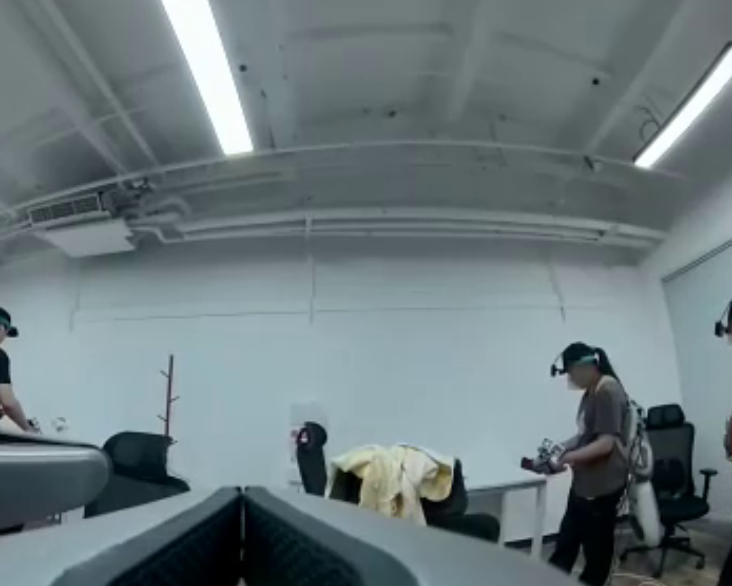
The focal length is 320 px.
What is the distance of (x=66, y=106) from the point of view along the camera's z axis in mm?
1440

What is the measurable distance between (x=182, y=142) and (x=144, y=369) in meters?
2.114

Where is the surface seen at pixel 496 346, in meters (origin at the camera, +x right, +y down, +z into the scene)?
(1.153, 0.445, 2.864)

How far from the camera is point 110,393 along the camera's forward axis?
2139 mm

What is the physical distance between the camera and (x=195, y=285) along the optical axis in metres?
2.646

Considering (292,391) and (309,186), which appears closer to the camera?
(292,391)

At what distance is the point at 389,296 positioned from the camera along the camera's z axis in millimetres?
2889

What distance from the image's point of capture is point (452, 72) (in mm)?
2348

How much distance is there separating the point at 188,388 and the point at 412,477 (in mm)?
2350

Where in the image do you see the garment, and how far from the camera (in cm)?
(399,475), 60.8 cm

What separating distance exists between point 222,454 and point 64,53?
3.301 m

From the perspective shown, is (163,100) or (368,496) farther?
(163,100)

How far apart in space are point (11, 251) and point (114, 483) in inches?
156.47

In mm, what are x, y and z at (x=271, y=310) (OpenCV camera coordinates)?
(-807, 152, 2678)

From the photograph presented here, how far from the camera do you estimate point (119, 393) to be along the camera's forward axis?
2.157m

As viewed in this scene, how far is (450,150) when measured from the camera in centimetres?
288.5

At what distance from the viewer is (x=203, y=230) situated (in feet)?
7.750

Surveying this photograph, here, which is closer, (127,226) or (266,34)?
(266,34)
